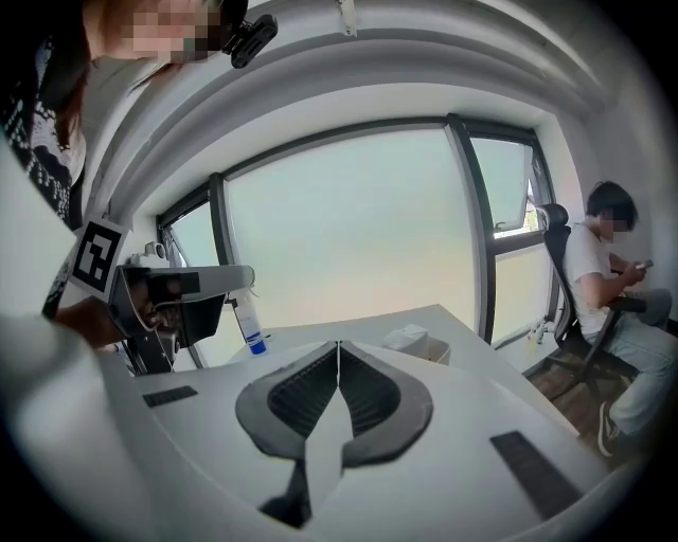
[request] Determine whether point (407, 381) or the container at (418, 344) is closer to the camera.
[reply] point (407, 381)
[request] Could you estimate how far point (293, 211) is from the camera in meters? No need to be exact.
[reply] 0.95 meters
[request] Which one is more distant from the lens: point (305, 120) or point (283, 216)?
[reply] point (283, 216)
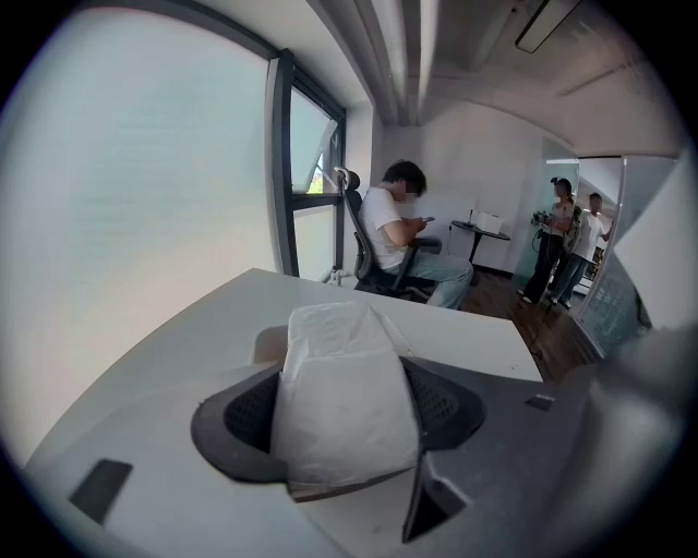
[request] Determine whether point (253, 227) or point (384, 289) is closer to the camera.
[reply] point (253, 227)
[request] Could you estimate how far point (338, 143) is from the camera in meters? No need to be exact.
[reply] 1.28 meters
[request] Which one is more distant from the lens: point (278, 291) or point (407, 331)?
[reply] point (278, 291)
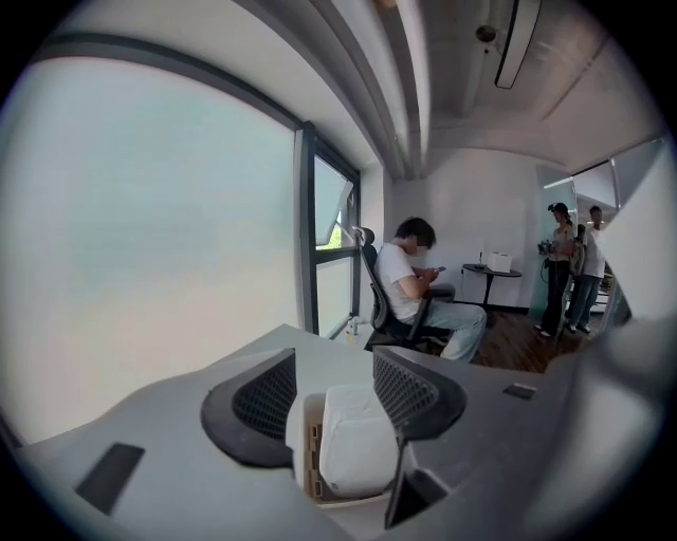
[request] Determine whether point (371, 249) or point (339, 338) is closer to the camera.
[reply] point (371, 249)
[request] Could you estimate how far point (312, 388) is from the camera in meters? No need to be exact.
[reply] 0.24 meters
[request] Which one is more distant from the lens: point (409, 202) or point (370, 205)?
[reply] point (409, 202)
